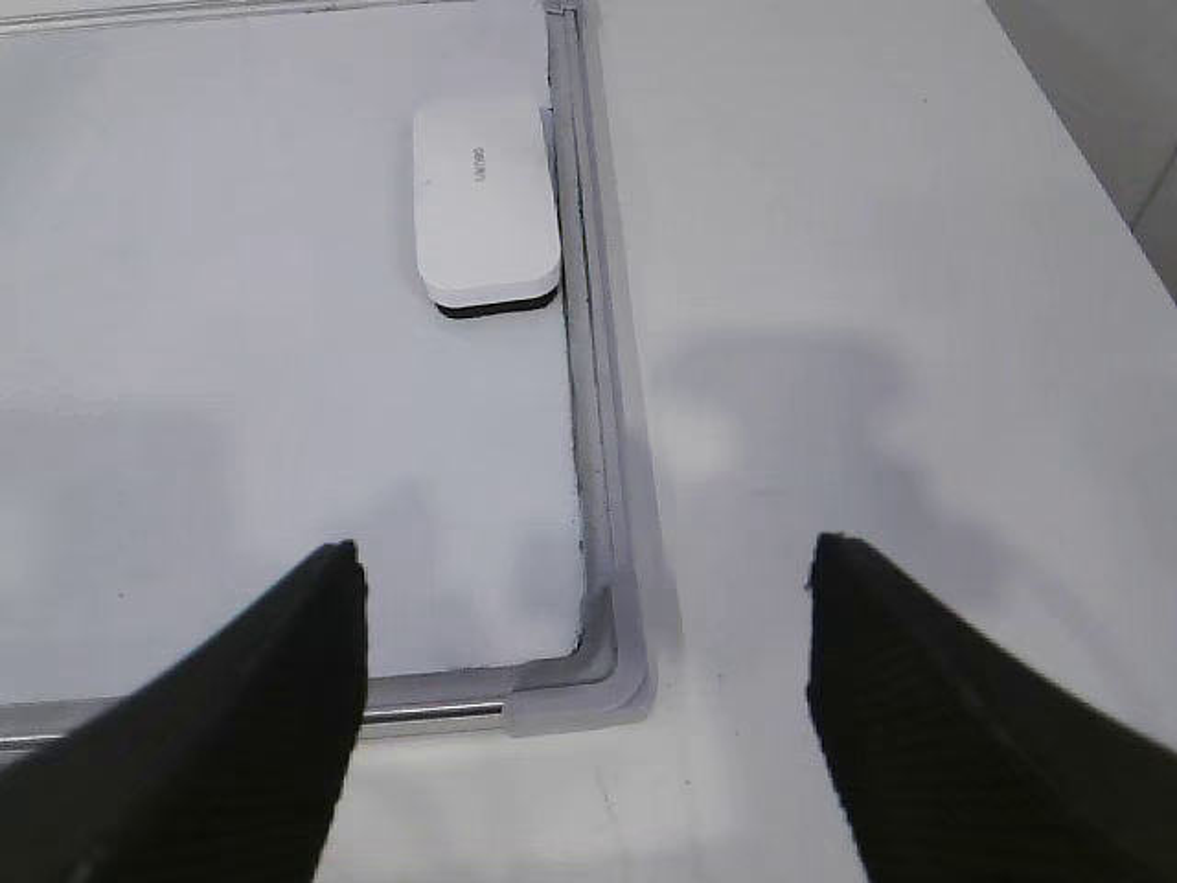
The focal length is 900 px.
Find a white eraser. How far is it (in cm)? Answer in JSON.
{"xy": [484, 201], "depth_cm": 39.6}
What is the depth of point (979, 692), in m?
0.08
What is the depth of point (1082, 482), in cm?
35.4
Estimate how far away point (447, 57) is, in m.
0.52
